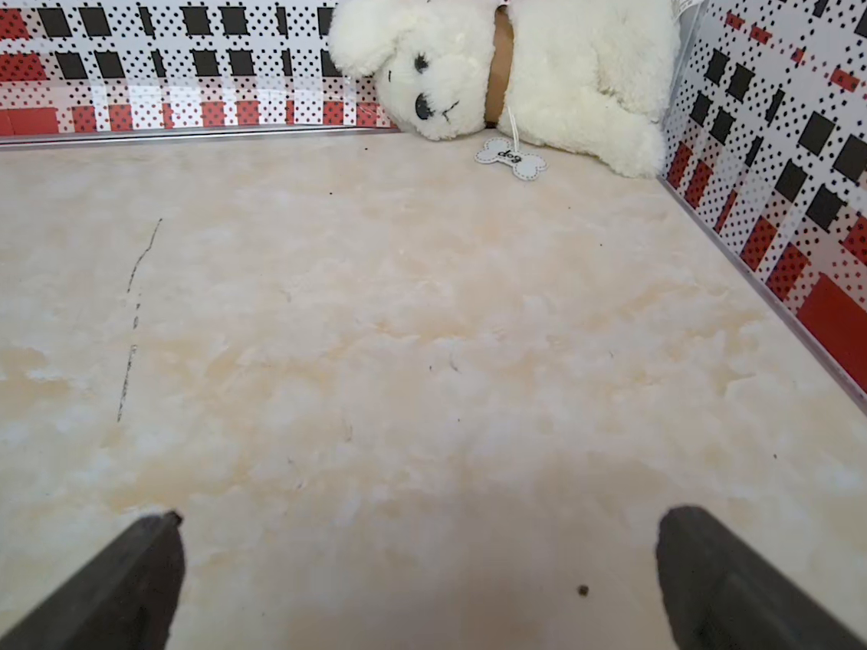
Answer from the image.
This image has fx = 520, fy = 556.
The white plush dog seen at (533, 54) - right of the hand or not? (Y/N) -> Y
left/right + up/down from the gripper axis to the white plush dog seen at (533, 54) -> 3.5 inches right and 1.8 inches up
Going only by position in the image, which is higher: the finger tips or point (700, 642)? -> The finger tips
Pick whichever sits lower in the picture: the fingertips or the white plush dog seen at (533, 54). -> The fingertips
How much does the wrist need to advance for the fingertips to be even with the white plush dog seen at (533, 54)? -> Roughly 13.8 inches
